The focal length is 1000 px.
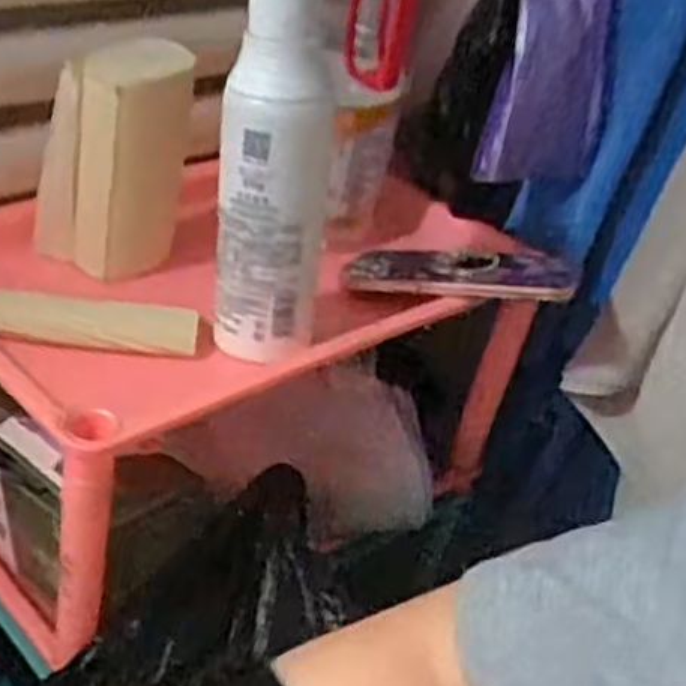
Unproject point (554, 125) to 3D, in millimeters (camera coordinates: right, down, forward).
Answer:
(160, -166, 830)

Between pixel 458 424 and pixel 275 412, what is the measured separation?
0.622 ft

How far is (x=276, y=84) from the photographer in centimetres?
57.1

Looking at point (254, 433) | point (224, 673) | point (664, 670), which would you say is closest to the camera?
point (664, 670)

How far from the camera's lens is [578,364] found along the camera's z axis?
799 mm

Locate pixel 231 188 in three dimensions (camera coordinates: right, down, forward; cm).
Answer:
(-6.7, -9.0, 60.1)

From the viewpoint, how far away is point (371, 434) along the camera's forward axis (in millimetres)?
805

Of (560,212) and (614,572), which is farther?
(560,212)

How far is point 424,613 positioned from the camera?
30.8cm

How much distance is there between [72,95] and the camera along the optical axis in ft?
2.219

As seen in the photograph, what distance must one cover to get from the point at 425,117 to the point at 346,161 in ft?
0.233

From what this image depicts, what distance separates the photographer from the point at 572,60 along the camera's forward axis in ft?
2.657

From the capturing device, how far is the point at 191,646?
24.71 inches

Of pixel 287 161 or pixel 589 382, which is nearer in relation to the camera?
pixel 287 161

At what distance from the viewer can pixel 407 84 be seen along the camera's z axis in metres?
0.798

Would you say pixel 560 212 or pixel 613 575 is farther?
pixel 560 212

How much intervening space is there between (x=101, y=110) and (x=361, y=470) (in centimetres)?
33.3

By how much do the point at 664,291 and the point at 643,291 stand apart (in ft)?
0.046

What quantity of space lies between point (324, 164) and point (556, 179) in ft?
0.682

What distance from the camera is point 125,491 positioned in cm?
64.1

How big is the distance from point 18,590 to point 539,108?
534 mm

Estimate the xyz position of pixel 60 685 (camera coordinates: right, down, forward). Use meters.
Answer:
(-0.182, 0.222, 0.615)

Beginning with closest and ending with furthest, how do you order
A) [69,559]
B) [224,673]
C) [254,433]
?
[69,559] < [224,673] < [254,433]
